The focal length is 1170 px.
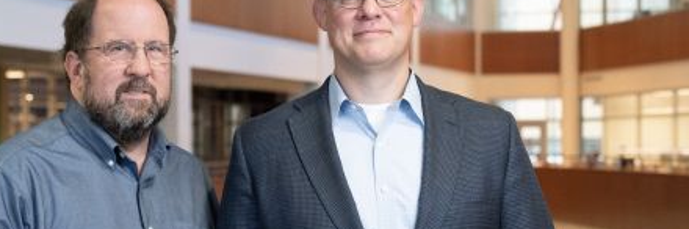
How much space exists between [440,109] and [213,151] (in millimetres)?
24394

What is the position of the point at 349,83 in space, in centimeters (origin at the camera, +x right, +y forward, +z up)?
(1, 298, 8)

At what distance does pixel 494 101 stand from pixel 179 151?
33.3 metres

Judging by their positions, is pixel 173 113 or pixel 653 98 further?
pixel 653 98

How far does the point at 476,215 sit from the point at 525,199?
154 millimetres

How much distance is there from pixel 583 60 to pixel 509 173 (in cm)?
3213

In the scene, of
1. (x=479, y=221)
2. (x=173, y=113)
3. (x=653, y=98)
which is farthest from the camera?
(x=653, y=98)

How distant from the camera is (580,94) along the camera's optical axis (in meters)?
34.5

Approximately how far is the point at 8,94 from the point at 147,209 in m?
19.9

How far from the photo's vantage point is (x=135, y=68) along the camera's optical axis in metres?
3.09

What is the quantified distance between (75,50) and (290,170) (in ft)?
2.32

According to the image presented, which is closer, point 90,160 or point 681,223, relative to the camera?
point 90,160

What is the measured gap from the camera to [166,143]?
3322mm

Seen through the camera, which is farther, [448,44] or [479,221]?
[448,44]

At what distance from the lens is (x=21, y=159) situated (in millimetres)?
2941

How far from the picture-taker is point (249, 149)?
9.85ft

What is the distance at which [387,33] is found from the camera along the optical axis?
9.47ft

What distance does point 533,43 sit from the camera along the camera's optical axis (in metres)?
35.4

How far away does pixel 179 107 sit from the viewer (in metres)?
18.8

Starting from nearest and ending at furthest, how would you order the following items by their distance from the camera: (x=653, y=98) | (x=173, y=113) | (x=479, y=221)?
(x=479, y=221), (x=173, y=113), (x=653, y=98)

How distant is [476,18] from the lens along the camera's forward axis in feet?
119

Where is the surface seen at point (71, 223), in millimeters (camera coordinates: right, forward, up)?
(-686, 2968, -274)

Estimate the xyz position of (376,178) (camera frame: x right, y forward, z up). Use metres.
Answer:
(0.08, 2.91, -0.16)
